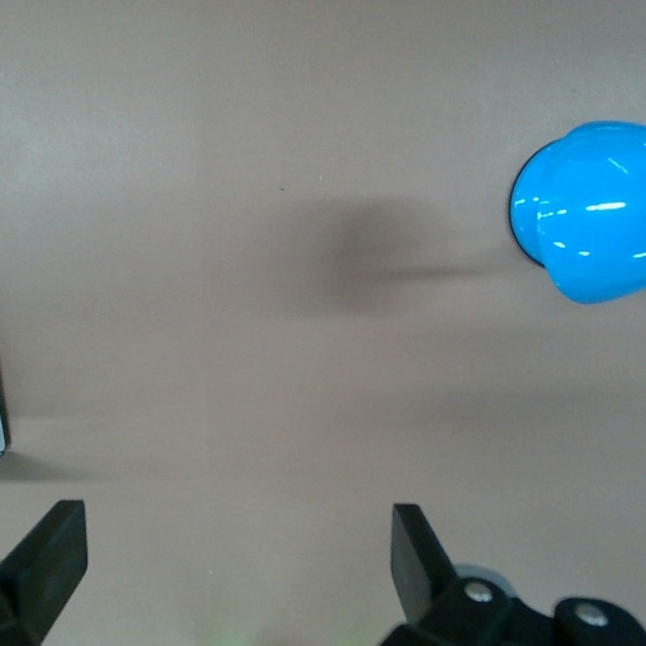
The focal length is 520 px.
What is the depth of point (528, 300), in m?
0.569
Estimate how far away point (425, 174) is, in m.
0.541
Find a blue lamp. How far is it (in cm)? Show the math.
Position in the image: (607, 202)
Endpoints: (607, 123), (607, 299)
Size in pixels = 299 − 123 = 176 px
Actual size ≈ 11.2 cm
Distance from the camera = focal length × actual size ÷ size in pixels = 520 × 11.2 ÷ 176 = 33.1 cm
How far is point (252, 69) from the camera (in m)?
0.519
